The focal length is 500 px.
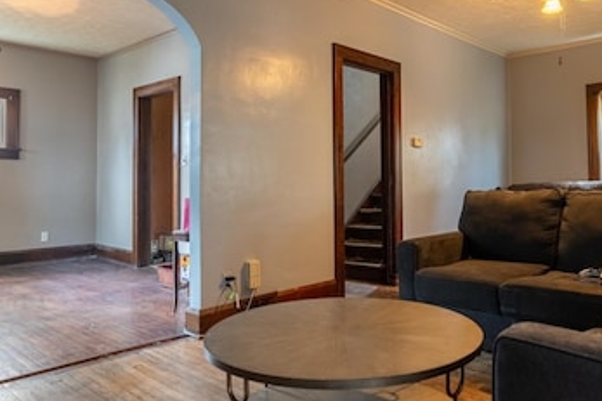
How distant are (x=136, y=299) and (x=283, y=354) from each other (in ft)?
10.5

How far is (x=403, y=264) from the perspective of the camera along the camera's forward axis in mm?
3121

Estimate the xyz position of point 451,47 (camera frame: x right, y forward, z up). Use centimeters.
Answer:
(174, 547, 175)

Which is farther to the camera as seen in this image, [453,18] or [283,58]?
[453,18]

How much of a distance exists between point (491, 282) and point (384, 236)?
7.29ft

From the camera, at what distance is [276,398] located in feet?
7.64

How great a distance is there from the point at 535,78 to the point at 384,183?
299 centimetres

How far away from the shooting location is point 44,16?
206 inches

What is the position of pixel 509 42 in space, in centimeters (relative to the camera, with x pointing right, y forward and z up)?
(259, 583, 196)

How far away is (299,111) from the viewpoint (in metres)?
3.89

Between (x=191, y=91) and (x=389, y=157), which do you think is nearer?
(x=191, y=91)

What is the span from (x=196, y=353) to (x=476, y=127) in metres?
4.25

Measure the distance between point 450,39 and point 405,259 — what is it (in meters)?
3.38

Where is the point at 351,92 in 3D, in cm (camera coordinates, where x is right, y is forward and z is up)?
(72, 682, 150)

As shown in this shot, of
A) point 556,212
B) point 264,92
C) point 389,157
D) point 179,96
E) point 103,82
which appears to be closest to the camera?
point 556,212

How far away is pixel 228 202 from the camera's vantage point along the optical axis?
3.47 metres

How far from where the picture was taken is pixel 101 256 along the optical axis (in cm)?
691

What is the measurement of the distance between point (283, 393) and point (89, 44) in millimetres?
5350

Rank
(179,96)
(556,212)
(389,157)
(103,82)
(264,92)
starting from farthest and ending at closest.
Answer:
(103,82) → (179,96) → (389,157) → (264,92) → (556,212)

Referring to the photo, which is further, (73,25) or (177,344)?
(73,25)

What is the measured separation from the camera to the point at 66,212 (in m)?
6.82

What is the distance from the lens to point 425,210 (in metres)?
5.16

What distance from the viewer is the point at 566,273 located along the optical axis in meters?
2.74
